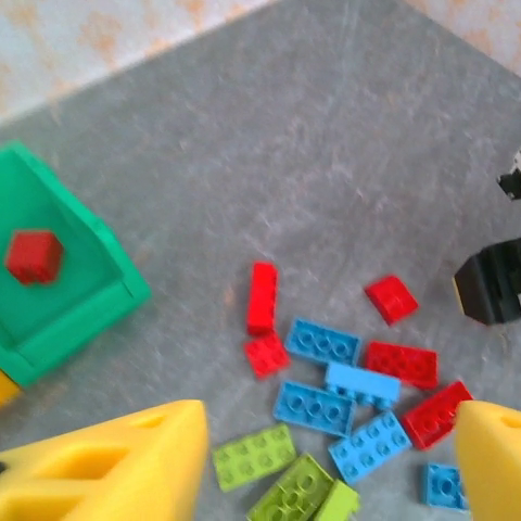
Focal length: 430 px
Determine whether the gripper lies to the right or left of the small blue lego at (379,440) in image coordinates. Left
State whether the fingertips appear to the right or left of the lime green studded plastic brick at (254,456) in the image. Right
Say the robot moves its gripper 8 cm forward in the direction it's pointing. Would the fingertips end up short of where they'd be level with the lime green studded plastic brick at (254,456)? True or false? True
